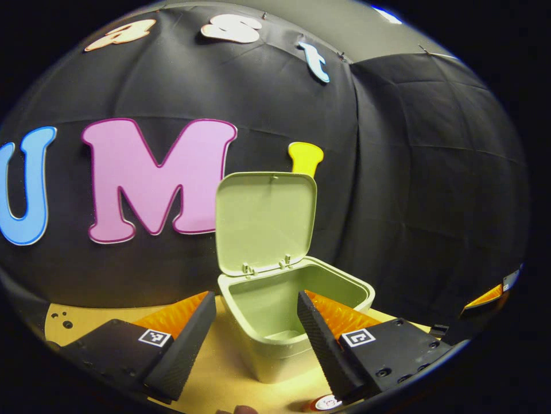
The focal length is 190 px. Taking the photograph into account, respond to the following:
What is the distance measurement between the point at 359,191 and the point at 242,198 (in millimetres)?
710

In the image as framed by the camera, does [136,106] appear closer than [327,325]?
No

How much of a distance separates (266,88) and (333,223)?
627 millimetres

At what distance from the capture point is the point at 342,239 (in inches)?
33.31

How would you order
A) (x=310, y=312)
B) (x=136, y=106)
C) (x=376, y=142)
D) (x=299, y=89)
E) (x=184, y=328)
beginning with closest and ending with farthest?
1. (x=184, y=328)
2. (x=310, y=312)
3. (x=136, y=106)
4. (x=299, y=89)
5. (x=376, y=142)

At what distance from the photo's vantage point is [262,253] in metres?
0.318

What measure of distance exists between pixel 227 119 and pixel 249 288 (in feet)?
1.379

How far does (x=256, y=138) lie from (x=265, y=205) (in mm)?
239

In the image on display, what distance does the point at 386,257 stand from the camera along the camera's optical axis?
28.42 inches

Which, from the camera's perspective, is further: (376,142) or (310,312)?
(376,142)

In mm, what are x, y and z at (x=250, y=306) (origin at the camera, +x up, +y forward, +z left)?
(-236, 330, 47)

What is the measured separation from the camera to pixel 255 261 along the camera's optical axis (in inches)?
12.29

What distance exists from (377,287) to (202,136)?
99.0 centimetres

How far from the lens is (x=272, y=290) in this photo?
34.9 centimetres

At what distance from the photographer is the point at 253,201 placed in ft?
0.951

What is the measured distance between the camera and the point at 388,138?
70.0 cm

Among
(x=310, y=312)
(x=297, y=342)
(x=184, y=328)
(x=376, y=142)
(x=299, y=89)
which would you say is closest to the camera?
(x=184, y=328)

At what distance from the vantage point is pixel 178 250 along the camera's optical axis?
38.9 cm

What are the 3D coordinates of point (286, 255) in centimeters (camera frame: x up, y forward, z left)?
(-10.6, 34.5, -2.2)

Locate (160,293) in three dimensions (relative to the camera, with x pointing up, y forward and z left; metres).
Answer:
(-0.272, 0.381, 0.310)

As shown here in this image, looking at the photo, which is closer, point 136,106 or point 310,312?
point 310,312

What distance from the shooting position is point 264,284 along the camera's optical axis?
325 mm

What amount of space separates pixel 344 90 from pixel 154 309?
4.164 feet
